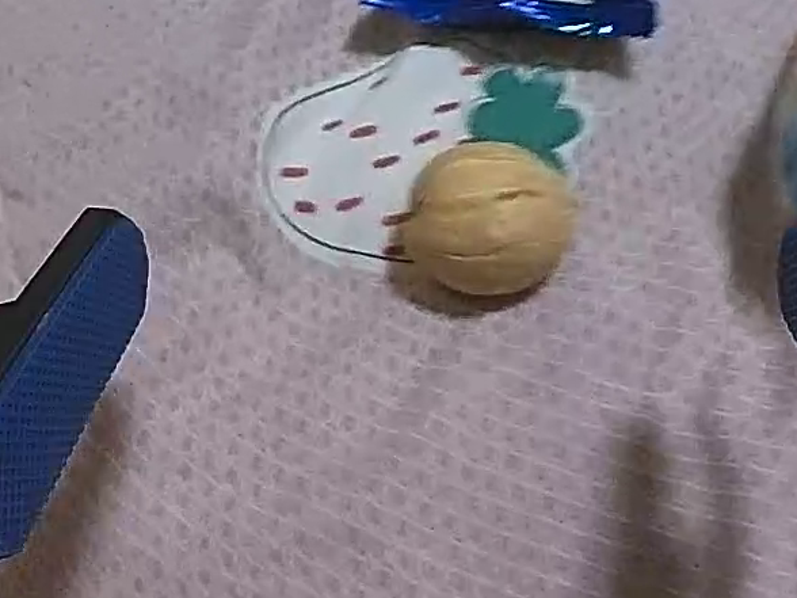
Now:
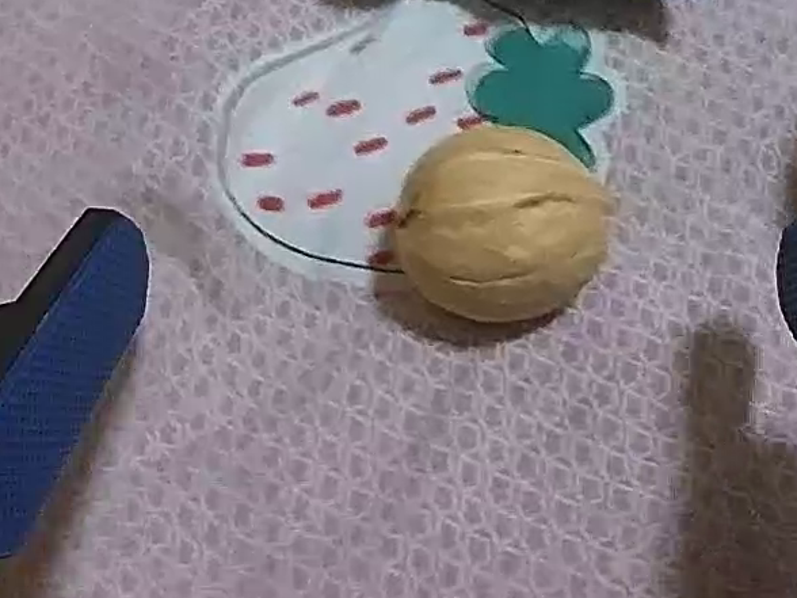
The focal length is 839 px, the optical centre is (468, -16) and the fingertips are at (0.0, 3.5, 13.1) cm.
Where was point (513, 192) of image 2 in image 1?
[493, 187]
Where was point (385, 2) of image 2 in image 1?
[398, 48]
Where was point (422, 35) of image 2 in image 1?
[427, 75]
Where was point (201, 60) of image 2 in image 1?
[248, 92]
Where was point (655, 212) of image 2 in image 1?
[615, 212]
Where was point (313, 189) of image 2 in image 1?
[339, 196]
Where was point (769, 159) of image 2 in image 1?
[712, 170]
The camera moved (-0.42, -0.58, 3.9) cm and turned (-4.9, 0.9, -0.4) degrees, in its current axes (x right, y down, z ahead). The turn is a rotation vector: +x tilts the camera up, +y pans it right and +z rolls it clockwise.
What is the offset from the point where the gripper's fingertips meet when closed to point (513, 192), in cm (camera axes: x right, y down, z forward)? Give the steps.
In image 1: (493, 187)
Lens distortion: small
With the camera's turn undone = (493, 187) rotated by (4.9, -0.9, 0.4) degrees = (478, 112)
Parallax in y = 112 − 192 = -80 px
Pixels from centre = 112 − (-16) = 128 px
Depth = (focal length × move down − pixels from centre × move ahead) / parallax = (839 × (-0.58) − 128 × 3.9) / (-80) = (-486.62 − 499.2) / (-80) = -985.82 / (-80) = 12.3 cm
Right of the camera = (x − centre x) × depth / focal length = (513 − 468) × 12.3 / 839 = 0.7 cm
Down from the camera = (y − centre y) × depth / focal length = (192 − (-16)) × 12.3 / 839 = 3.0 cm
From the fingertips = (right, down, depth) − fingertips = (0.7, 3.0, 12.3) − (0.0, 3.5, 13.1) = (0.7, -0.5, -0.8) cm
Is that point where the fingertips would close? yes
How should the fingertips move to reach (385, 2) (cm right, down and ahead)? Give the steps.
In image 1: (398, 48)
Lens distortion: small
With the camera's turn undone = (398, 48) rotated by (4.9, -0.9, 0.4) degrees = (385, -24)
Parallax in y = -24 − 2 = -26 px
Pixels from centre = -24 − (-16) = -8 px
Depth = (focal length × move down − pixels from centre × move ahead) / parallax = (839 × (-0.58) − (-8) × 3.9) / (-26) = (-486.62 − (-31.2)) / (-26) = -455.42 / (-26) = 17.5 cm
Right of the camera = (x − centre x) × depth / focal length = (385 − 468) × 17.5 / 839 = -1.7 cm
Down from the camera = (y − centre y) × depth / focal length = (2 − (-16)) × 17.5 / 839 = 0.4 cm
From the fingertips = (right, down, depth) − fingertips = (-1.7, 0.4, 17.5) − (0.0, 3.5, 13.1) = (-1.7, -3.1, 4.4) cm
Is that point where the fingertips would close? no
